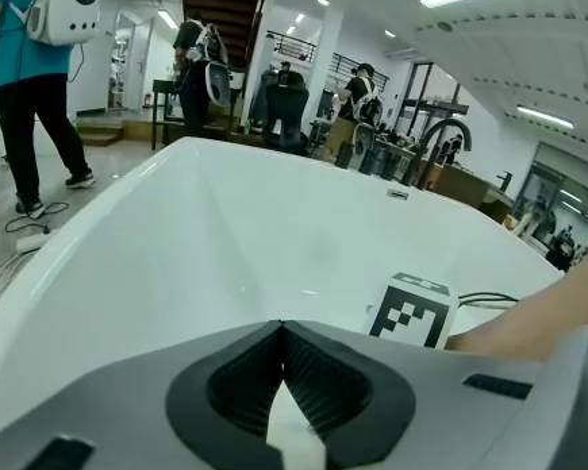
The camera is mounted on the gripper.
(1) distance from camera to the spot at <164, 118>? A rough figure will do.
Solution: 2.14 metres.
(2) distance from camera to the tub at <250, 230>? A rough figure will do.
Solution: 0.61 metres.
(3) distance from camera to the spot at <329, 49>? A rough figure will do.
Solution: 2.23 metres.
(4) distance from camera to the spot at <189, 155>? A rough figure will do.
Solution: 0.45 metres.
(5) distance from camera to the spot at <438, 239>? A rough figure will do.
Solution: 0.89 metres.
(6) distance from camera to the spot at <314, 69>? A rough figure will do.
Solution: 2.36 metres.
